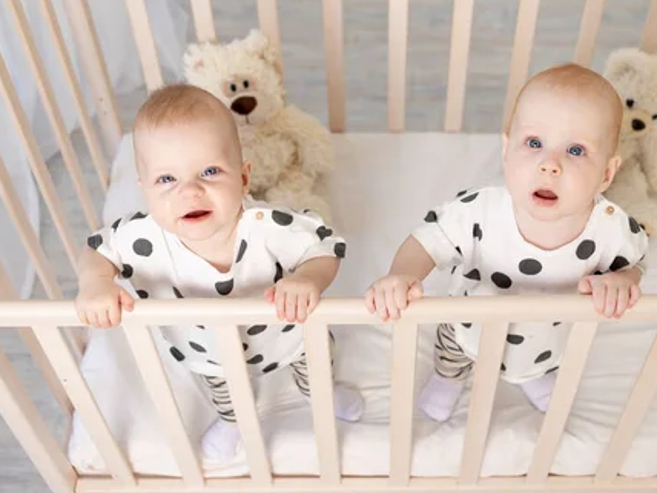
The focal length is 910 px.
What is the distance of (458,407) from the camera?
1.23m

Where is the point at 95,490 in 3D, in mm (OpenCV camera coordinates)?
(-313, 329, 1237)

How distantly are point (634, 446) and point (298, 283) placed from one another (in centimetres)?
57

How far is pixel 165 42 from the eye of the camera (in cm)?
204

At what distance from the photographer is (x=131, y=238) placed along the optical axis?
1043 millimetres

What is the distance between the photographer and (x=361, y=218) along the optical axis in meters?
1.42

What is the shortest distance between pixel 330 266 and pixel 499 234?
0.21 m

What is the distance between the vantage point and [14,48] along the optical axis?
170 centimetres

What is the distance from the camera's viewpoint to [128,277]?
1.08m

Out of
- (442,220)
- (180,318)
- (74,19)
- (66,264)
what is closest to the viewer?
(180,318)

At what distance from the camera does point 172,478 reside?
1246mm

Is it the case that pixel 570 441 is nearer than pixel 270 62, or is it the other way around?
pixel 570 441

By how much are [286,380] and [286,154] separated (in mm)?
359

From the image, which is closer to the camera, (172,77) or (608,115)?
(608,115)

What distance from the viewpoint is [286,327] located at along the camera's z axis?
1.10m

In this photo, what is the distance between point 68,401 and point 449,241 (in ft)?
1.99

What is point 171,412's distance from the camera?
3.49ft

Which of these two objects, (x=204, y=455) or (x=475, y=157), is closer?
(x=204, y=455)

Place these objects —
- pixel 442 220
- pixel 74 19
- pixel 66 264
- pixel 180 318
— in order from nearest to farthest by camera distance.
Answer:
pixel 180 318 → pixel 442 220 → pixel 74 19 → pixel 66 264

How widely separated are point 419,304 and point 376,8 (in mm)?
1455

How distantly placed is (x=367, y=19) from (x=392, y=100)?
2.47 feet

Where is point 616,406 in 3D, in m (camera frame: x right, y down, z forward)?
(0.38, 0.21, 1.20)

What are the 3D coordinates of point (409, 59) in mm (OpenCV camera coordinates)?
(185, -428, 2088)
